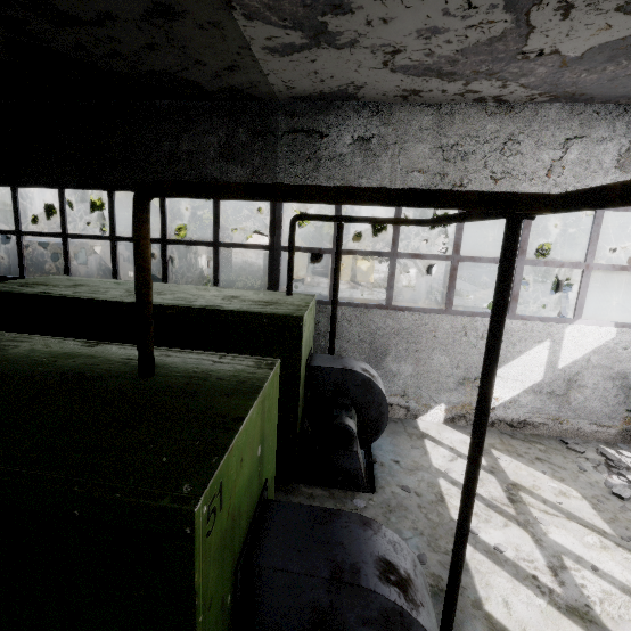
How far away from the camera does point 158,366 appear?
3207 millimetres

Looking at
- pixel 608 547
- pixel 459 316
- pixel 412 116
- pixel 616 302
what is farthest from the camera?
pixel 616 302

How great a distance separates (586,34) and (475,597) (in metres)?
7.21

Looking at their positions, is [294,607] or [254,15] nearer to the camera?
[294,607]

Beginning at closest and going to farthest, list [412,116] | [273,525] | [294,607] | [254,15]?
[294,607] → [273,525] → [254,15] → [412,116]

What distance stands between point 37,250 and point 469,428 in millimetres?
15517

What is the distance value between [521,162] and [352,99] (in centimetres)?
361

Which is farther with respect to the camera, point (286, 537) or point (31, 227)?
point (31, 227)

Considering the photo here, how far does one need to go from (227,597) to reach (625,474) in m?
8.12

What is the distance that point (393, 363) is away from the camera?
8591 millimetres

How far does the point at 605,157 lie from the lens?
730 cm

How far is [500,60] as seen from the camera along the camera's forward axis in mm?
5551

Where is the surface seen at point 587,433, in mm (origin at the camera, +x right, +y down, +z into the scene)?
(6035, 2618, 8541)

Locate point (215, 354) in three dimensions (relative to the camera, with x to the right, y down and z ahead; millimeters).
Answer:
(-1001, 387, 3593)

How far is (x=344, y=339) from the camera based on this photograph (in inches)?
337

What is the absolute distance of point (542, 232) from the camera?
12726mm

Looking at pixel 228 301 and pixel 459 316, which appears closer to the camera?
pixel 228 301

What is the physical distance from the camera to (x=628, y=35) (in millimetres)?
4800

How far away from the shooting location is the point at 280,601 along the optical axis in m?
2.62

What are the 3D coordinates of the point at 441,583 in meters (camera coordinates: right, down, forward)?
(1.57, 3.36, 4.76)

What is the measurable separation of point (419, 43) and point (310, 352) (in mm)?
5078

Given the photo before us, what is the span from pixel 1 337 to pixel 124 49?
480 centimetres

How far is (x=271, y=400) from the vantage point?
3.32 metres
